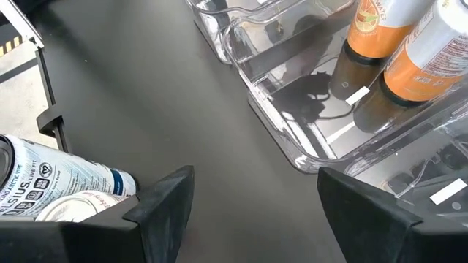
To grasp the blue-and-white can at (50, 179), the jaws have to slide left.
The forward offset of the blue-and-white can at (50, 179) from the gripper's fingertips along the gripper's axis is 2.4 in.
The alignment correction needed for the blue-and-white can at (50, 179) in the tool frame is 6.0 in to the left and 1.6 in down.
